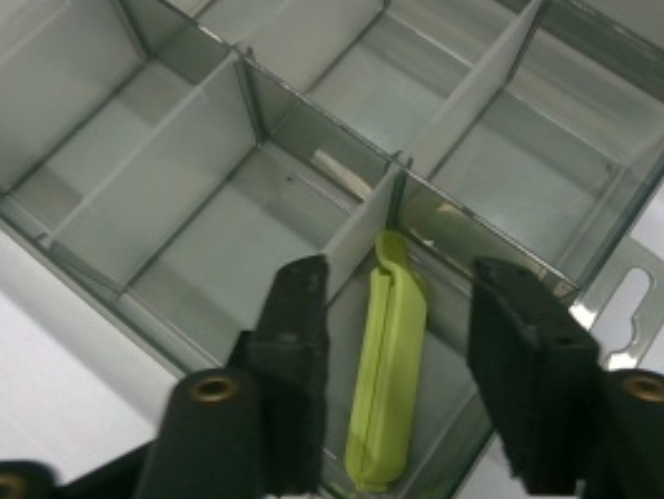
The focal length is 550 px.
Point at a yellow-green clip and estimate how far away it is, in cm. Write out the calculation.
Location: (384, 367)
Edge pixels: (362, 359), (419, 367)
Span in pixels = sqrt((419 - 362)^2 + (367 - 359)^2) = 58 px
True span ≈ 1.5 cm
Depth = focal length * true span / span in pixels = 550 * 1.5 / 58 = 14.2 cm
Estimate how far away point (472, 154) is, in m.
0.169
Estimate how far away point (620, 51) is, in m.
0.140
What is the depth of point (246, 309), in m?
0.154
